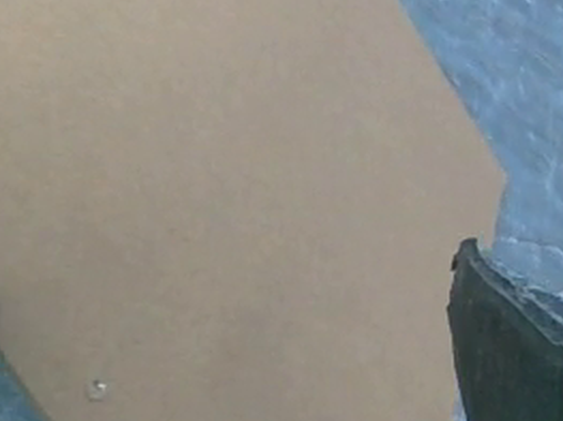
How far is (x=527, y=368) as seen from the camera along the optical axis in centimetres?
11.2

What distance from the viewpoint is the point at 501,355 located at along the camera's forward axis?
0.122 metres

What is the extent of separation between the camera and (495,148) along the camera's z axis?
0.451 meters

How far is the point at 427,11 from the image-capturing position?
47.3 centimetres
